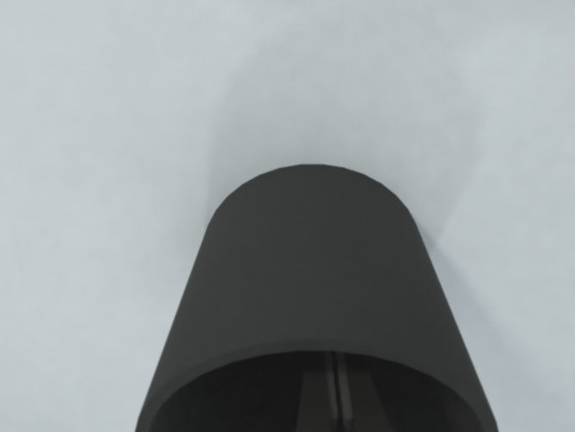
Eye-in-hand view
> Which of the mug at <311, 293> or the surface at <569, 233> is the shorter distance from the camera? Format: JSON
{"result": "mug at <311, 293>"}
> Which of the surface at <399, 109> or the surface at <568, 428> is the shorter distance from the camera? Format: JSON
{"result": "surface at <399, 109>"}
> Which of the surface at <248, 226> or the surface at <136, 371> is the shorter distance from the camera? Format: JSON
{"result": "surface at <248, 226>"}
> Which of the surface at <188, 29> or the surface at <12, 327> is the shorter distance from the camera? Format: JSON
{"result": "surface at <188, 29>"}
